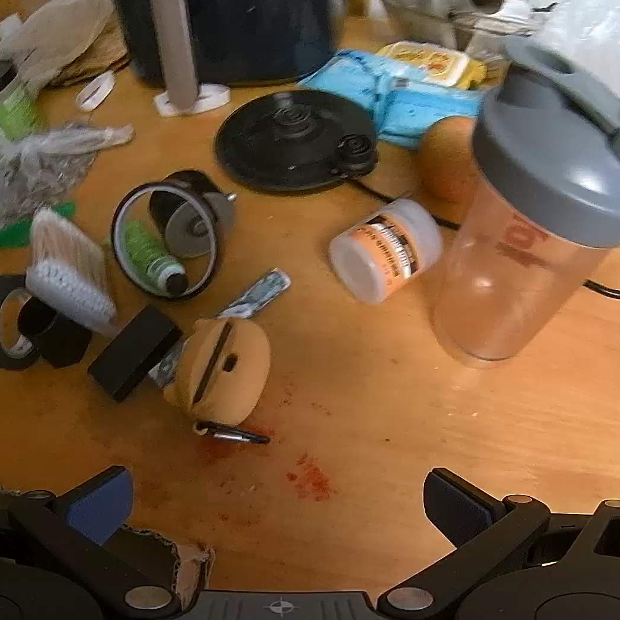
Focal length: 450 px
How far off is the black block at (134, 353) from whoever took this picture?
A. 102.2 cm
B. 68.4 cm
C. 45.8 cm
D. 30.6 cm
D
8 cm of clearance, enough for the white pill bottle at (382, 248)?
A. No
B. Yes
B
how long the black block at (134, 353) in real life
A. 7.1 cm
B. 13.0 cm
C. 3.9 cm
A
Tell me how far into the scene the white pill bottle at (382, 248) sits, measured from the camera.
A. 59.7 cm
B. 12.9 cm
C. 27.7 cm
C
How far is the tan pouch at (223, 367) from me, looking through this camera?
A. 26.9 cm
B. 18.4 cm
A
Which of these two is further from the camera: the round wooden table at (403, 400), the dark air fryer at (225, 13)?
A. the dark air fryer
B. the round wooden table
A
